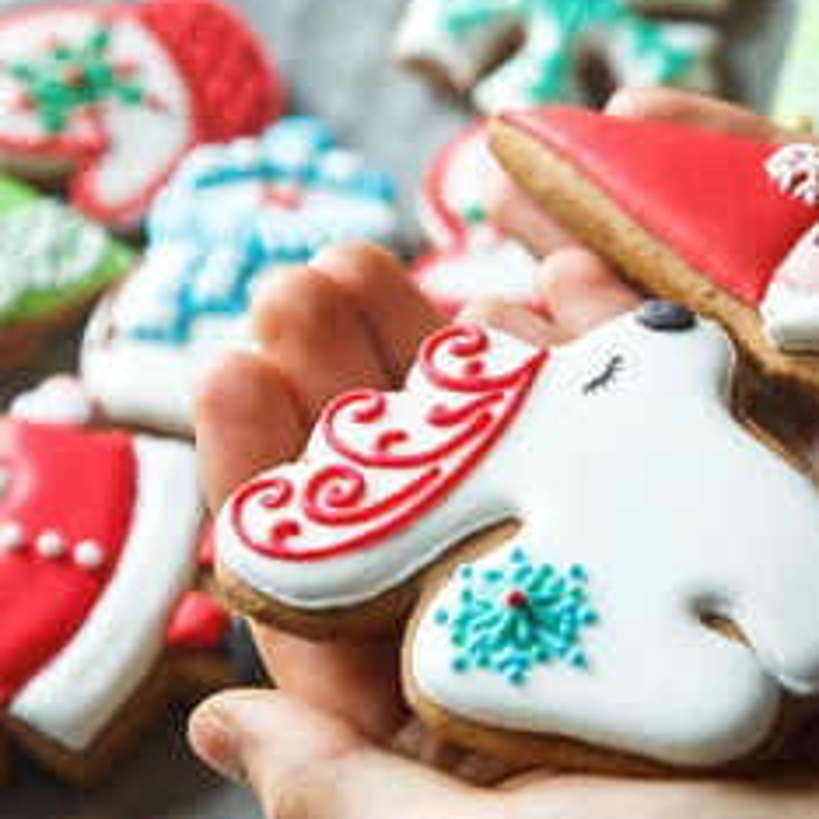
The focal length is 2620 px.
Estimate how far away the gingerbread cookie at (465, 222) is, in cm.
53.4
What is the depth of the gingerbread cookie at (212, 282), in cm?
53.3
